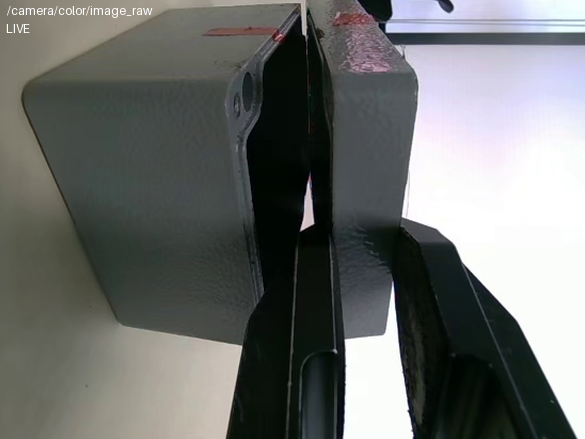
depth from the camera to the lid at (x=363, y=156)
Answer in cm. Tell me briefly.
Depth: 7.8 centimeters.

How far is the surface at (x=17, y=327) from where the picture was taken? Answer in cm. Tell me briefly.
Maybe 8.0 centimeters.

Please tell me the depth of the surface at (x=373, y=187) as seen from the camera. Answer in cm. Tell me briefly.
About 8.1 centimeters from the camera.

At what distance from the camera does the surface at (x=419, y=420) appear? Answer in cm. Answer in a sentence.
It's 7.0 centimeters away.

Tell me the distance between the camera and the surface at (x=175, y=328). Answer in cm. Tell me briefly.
Somewhere near 11.1 centimeters.

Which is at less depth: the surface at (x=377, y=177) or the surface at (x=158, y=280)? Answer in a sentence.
The surface at (x=377, y=177) is closest.

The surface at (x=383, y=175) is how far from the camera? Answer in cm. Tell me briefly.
Roughly 8.0 centimeters.

